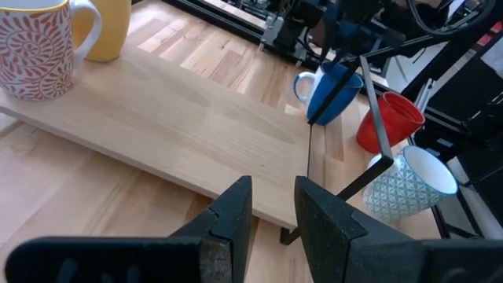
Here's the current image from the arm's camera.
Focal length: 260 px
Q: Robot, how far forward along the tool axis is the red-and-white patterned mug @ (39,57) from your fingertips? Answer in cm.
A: 15.4 cm
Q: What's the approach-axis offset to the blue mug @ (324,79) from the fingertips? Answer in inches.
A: 14.5 in
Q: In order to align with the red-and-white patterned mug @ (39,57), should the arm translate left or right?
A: left
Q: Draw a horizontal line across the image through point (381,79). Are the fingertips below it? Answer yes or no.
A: yes
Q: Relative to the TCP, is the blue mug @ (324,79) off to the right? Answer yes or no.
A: yes
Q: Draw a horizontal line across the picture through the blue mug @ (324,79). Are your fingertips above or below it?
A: below
